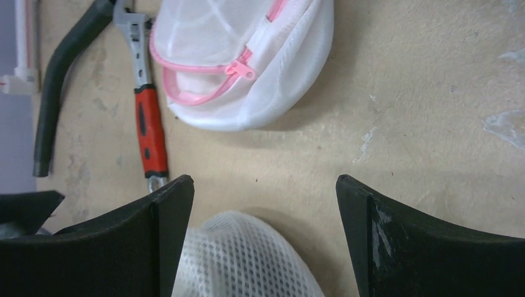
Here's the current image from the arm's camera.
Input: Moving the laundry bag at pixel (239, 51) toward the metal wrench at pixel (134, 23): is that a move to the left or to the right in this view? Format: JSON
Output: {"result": "left"}
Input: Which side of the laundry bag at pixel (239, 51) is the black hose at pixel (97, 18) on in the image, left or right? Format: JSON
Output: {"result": "left"}
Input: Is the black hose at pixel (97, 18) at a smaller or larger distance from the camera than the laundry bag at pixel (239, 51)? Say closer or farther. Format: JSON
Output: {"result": "farther"}
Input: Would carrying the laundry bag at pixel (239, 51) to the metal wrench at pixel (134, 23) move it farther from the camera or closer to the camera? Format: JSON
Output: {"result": "farther"}
